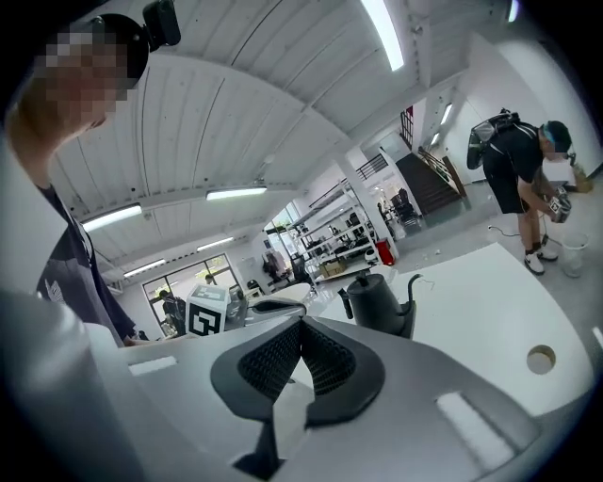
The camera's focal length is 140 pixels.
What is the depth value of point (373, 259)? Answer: 266.7 cm
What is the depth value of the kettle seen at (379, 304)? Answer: 30.3 cm
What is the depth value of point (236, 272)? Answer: 479.0 cm
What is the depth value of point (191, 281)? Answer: 406.6 cm
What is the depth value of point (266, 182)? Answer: 308.5 cm
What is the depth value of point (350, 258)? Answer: 362.5 cm
